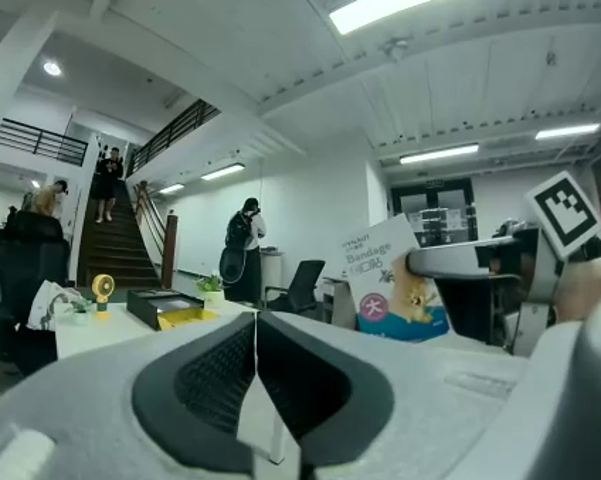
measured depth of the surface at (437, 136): 3.13 m
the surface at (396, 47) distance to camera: 1.22 m
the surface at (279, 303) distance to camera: 2.57 m
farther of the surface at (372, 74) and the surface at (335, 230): the surface at (335, 230)
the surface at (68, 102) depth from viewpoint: 3.24 m
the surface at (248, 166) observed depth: 4.10 m
